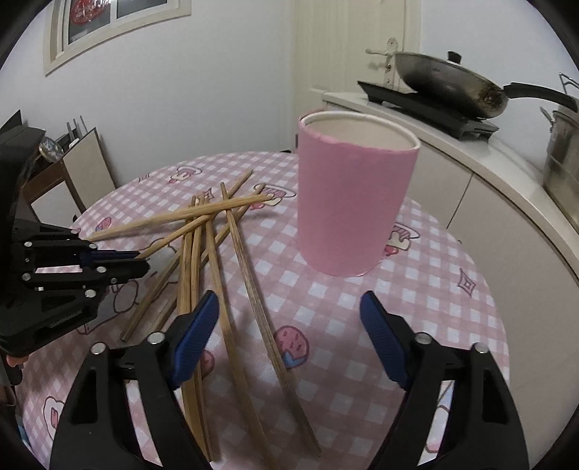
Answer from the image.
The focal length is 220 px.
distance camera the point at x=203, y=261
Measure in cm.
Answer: Roughly 18.1 centimetres.
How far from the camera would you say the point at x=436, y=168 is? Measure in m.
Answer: Roughly 0.296 metres.
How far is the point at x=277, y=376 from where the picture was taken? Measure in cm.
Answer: Roughly 11.9 centimetres.
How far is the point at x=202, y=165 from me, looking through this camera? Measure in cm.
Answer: Roughly 32.2 centimetres.
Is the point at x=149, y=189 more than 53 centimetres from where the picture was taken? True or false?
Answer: False.
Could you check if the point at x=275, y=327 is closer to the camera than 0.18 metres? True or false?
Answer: True.
